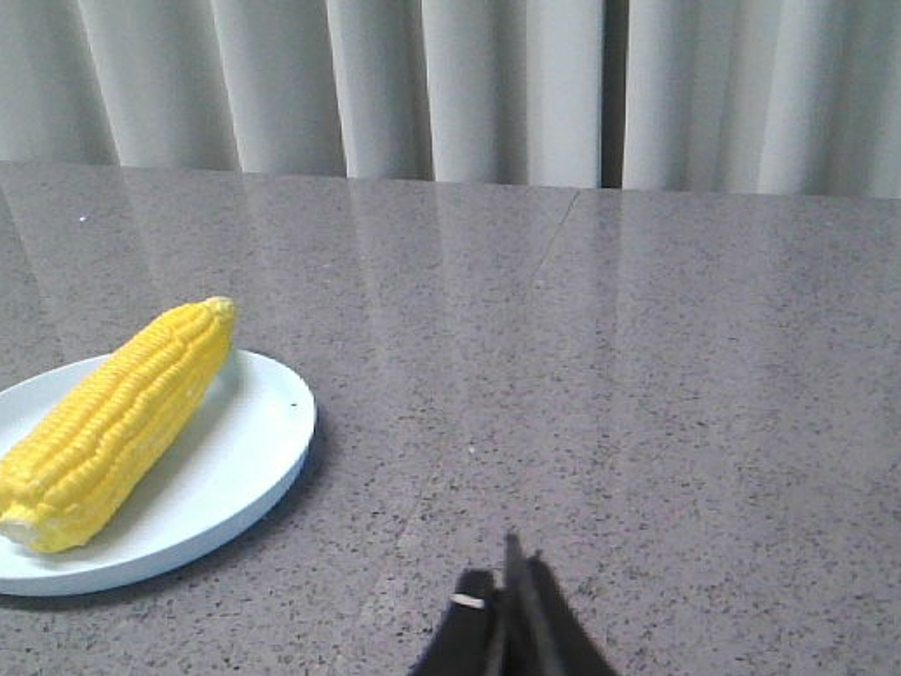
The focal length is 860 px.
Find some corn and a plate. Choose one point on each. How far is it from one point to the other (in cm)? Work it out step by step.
Corn: pixel (67, 478), depth ≈ 35.1 cm
Plate: pixel (237, 457), depth ≈ 42.2 cm
Difference across the image ≈ 4.8 cm
Depth difference = 42.2 − 35.1 = 7.1 cm
Straight-line distance = √(difference across the image² + depth difference²) = √(4.8² + 7.1²) = 8.6 cm
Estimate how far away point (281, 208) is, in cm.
74.1
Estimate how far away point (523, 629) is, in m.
0.093
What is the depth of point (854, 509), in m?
0.376
